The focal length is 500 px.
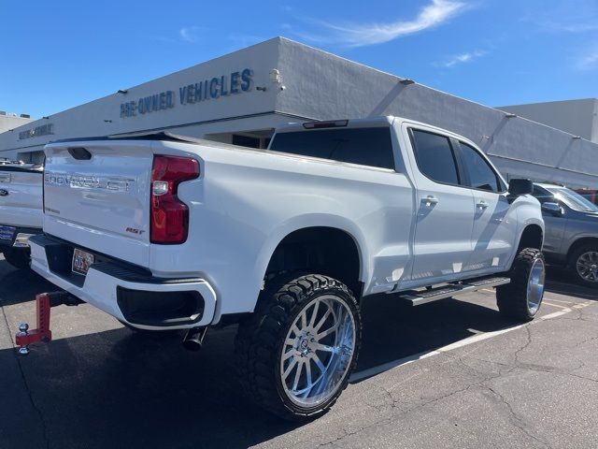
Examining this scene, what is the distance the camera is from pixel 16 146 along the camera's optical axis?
146 feet

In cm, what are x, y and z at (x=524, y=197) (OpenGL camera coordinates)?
(283, 33, -623)

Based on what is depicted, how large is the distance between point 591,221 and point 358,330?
7.33m

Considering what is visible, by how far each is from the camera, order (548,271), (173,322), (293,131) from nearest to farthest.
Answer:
(173,322)
(293,131)
(548,271)

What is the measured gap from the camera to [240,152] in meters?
2.95

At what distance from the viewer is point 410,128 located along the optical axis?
15.1ft

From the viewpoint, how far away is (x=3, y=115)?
58219 millimetres

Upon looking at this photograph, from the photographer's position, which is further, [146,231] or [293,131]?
[293,131]

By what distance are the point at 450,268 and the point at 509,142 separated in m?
18.9

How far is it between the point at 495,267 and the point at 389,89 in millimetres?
10582

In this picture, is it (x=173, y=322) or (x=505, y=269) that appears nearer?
(x=173, y=322)

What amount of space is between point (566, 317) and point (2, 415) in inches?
261

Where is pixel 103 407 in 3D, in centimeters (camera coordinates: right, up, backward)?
(-136, -126, -344)

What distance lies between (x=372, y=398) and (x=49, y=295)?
2473 millimetres

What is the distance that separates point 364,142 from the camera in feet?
15.1

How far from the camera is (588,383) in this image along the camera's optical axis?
4367 mm

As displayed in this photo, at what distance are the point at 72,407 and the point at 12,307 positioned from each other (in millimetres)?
2823

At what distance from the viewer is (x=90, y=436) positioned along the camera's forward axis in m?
3.05

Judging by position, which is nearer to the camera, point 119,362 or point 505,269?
point 119,362

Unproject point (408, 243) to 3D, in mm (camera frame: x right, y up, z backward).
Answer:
(927, -162, -4199)

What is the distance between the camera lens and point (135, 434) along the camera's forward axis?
3109mm

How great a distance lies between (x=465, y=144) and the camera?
548 cm

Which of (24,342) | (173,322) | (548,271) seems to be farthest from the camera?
(548,271)
